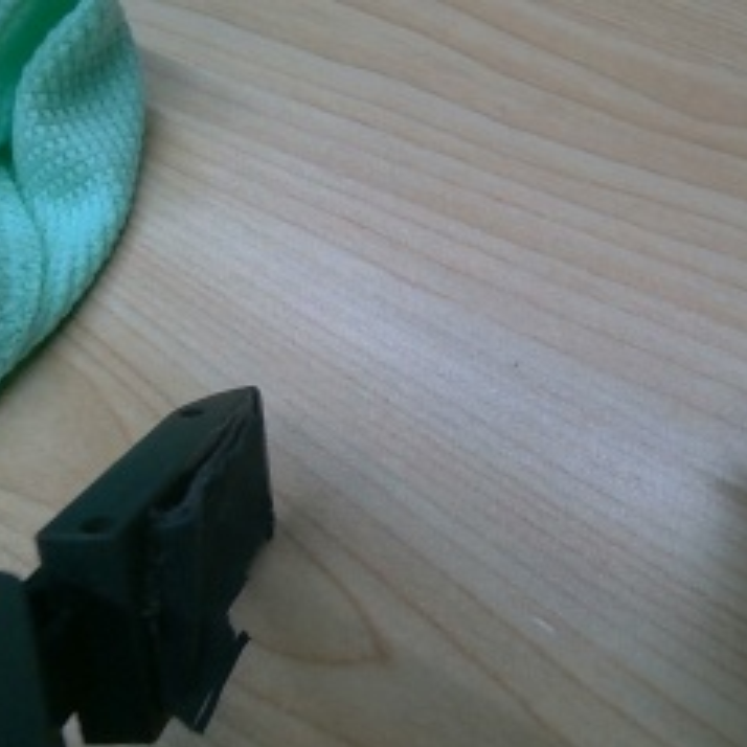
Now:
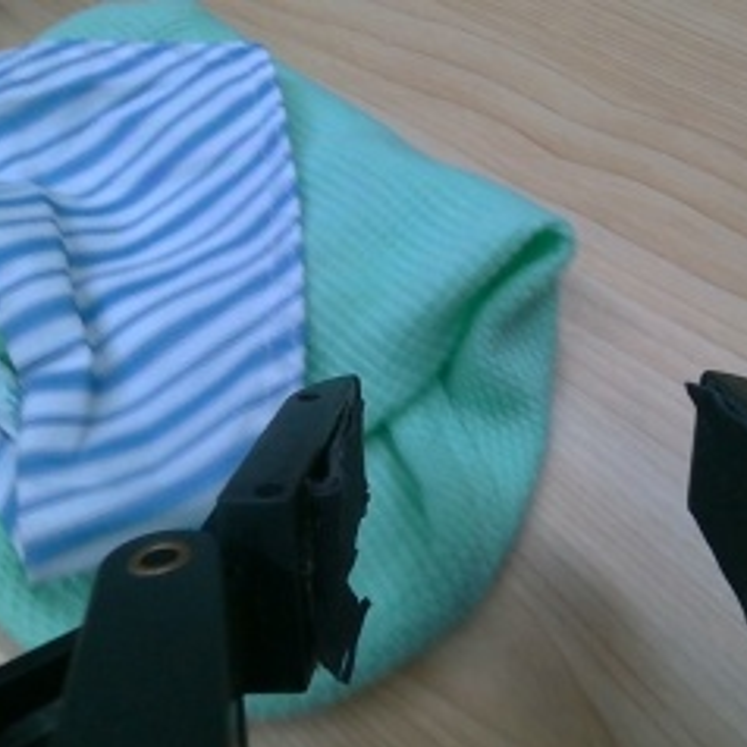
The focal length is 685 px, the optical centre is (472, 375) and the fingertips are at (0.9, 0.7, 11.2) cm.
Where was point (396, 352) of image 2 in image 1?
out of view
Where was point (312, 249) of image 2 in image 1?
out of view
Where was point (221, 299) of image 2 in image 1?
out of view
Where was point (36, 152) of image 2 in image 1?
out of view
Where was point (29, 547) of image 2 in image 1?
out of view
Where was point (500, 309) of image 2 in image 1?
[39, 71]
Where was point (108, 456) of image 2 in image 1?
out of view
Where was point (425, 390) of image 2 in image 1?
out of view
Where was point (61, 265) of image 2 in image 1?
out of view
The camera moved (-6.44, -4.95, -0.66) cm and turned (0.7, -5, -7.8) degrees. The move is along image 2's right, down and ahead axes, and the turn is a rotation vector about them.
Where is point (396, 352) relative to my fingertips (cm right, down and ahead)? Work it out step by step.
Match in image 1: out of view, so can't triangulate
Depth by eye ≈ 13.2 cm
Right of the camera = (x - centre x) · depth / focal length = (396 - 472) · 13.2 / 685 = -1.5 cm
Down from the camera = (y - centre y) · depth / focal length = (352 - 375) · 13.2 / 685 = -0.4 cm
From the fingertips = (right, down, depth) - fingertips = (-1.5, -0.4, 13.2) - (0.9, 0.7, 11.2) = (-2.4, -1.1, 2.0) cm
Would closing now pinch that exact spot? no
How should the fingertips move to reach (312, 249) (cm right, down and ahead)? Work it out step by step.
Match in image 1: out of view, so can't triangulate
Depth by eye ≈ 14.2 cm
Right of the camera = (x - centre x) · depth / focal length = (312 - 472) · 14.2 / 685 = -3.3 cm
Down from the camera = (y - centre y) · depth / focal length = (249 - 375) · 14.2 / 685 = -2.6 cm
From the fingertips = (right, down, depth) - fingertips = (-3.3, -2.6, 14.2) - (0.9, 0.7, 11.2) = (-4.2, -3.3, 3.0) cm
Would closing now pinch that exact spot? no
